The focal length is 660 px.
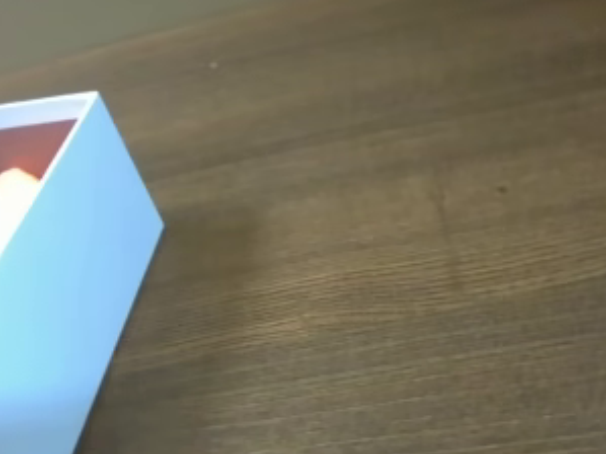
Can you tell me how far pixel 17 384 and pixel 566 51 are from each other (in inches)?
14.59

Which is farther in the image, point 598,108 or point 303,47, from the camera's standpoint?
point 303,47

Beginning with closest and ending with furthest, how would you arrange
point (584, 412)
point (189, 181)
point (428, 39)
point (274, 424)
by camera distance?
point (584, 412) < point (274, 424) < point (189, 181) < point (428, 39)

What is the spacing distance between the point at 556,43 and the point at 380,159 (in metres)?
0.152

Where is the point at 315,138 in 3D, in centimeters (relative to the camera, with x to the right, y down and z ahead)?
(0.8, -5.4, 41.2)

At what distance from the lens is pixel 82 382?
28.5 centimetres

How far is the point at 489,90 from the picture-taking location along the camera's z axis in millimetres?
410

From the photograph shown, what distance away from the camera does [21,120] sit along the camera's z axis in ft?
1.115

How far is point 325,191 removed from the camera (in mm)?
372

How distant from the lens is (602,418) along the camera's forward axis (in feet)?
0.779

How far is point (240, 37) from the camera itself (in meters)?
0.549

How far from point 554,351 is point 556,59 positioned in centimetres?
22.7

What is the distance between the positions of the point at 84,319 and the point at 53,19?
39.7 cm

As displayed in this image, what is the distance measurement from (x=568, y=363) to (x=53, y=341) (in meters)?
0.207

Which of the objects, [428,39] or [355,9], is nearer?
[428,39]

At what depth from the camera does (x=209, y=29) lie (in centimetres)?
57.4

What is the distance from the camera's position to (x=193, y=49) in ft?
1.815

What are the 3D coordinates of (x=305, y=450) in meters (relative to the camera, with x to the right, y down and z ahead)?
(0.001, 0.088, 0.255)

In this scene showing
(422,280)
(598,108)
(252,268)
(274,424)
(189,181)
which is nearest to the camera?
(274,424)

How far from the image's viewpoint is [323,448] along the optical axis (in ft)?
0.833

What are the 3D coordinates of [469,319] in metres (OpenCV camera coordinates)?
(0.072, 0.040, 0.285)

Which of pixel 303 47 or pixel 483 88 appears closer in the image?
pixel 483 88

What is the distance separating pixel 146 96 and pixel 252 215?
0.191 meters
